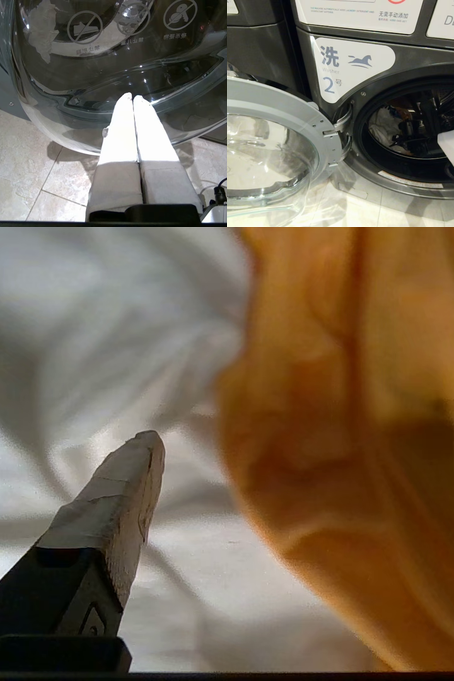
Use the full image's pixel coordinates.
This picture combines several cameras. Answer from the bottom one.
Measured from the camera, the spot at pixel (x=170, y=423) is 0.15 m away.
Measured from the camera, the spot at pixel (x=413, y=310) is 0.12 m away.
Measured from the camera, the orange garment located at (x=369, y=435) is 0.13 m away.
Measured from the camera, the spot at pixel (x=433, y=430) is 0.13 m away.
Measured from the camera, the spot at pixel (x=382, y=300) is 0.12 m away.
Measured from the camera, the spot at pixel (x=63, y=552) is 0.08 m away.
